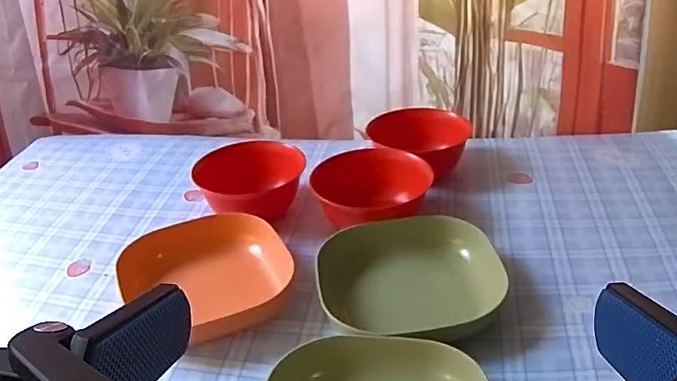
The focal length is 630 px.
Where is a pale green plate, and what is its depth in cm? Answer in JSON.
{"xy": [414, 275], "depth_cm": 52.8}
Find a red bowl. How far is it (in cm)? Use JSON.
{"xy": [363, 184], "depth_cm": 64.1}
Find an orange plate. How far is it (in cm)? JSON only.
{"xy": [233, 267], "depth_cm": 53.3}
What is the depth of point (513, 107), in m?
0.847
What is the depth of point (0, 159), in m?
1.021
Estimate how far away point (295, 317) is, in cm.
49.0
